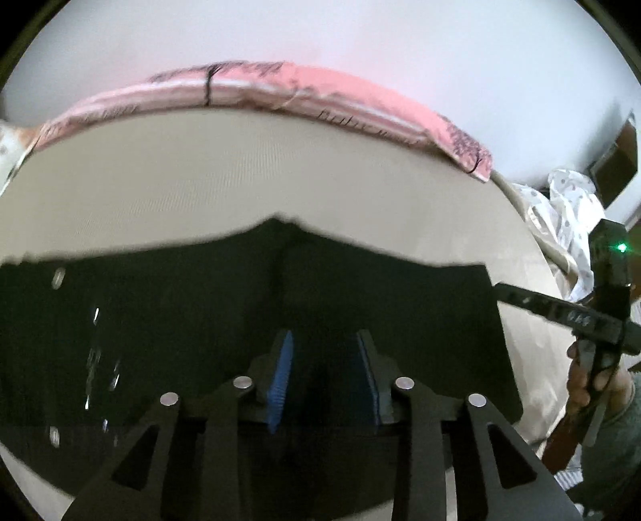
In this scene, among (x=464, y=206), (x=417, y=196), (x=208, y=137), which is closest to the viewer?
(x=208, y=137)

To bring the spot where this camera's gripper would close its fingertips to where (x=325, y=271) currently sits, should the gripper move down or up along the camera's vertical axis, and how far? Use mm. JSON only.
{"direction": "up", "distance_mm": 34}

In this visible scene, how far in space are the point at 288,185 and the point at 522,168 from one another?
3.322 feet

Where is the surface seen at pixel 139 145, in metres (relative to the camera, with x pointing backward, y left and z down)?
(-0.226, 0.236, -0.163)

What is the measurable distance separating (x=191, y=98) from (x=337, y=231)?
1.012 feet

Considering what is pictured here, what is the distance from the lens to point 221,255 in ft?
0.59

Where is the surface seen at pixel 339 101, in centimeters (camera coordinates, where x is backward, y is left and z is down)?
(-32.5, -2.7, -26.8)

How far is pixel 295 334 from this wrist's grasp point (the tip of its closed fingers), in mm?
43

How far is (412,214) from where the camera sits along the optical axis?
0.32m

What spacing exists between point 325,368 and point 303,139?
0.31m

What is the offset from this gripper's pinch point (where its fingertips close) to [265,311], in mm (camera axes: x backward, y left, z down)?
(-38, 39, -6)

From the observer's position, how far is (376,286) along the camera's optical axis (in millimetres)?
216

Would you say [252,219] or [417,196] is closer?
[252,219]

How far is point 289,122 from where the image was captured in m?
0.34

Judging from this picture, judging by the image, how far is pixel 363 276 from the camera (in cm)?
21.6

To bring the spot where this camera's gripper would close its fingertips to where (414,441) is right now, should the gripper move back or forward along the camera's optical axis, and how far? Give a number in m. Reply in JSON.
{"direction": "back", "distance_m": 0.080}

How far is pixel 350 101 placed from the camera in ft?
1.07

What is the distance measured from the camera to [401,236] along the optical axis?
28.5 cm

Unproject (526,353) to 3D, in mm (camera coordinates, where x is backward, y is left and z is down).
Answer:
(-254, -297, 119)

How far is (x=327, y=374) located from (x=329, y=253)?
0.10 metres

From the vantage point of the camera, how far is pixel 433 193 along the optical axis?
0.37 metres

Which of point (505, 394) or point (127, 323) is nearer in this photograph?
point (127, 323)

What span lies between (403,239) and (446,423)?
24.4 cm

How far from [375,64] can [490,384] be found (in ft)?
2.05

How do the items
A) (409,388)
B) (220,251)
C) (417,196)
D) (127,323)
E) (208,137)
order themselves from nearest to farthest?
(409,388) → (127,323) → (220,251) → (208,137) → (417,196)

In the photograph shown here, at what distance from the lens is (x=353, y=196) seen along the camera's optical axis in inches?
11.40

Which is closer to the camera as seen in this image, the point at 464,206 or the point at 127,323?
the point at 127,323
